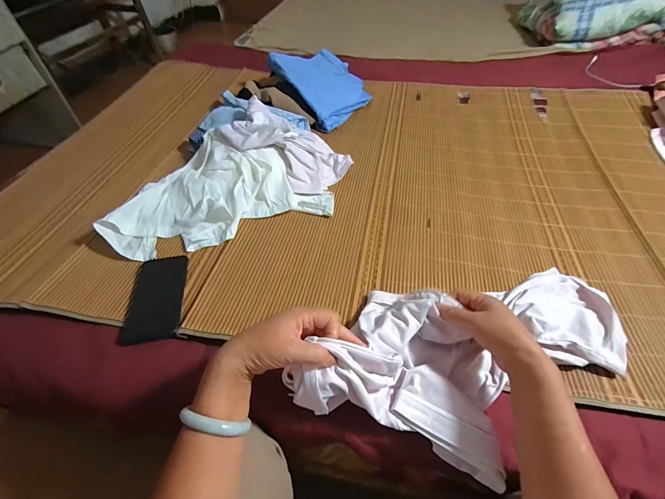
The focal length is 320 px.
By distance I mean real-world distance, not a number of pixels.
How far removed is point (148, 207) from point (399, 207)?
1.678 feet

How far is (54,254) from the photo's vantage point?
0.601 meters

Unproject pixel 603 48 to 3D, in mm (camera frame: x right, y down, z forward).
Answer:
(1002, -744, 1171)

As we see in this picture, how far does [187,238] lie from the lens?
23.82 inches

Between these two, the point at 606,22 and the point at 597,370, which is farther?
the point at 606,22

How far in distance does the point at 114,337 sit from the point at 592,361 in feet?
2.256

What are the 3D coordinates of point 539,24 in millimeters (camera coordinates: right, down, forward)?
(812, -884, 1249)

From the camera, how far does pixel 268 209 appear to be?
26.17 inches

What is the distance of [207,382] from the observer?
0.335 m

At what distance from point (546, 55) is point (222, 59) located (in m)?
1.233

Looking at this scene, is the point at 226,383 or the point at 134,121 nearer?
the point at 226,383

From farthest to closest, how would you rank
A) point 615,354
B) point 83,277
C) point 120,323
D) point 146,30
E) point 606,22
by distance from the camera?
point 146,30, point 606,22, point 83,277, point 120,323, point 615,354

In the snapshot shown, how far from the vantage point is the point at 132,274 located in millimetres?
570

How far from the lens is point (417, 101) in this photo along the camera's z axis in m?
1.006

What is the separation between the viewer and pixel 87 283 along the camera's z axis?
549mm

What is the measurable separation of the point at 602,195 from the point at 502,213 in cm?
24.8

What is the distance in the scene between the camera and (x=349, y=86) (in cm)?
95.7

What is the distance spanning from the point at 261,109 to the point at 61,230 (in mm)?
494

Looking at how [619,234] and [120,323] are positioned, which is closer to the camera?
[120,323]

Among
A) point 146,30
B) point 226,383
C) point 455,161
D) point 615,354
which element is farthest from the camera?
point 146,30

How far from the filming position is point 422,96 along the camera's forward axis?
1.026m

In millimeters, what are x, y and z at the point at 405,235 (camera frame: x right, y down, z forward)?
(147, -29, 636)

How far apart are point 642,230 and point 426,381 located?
57.0 cm
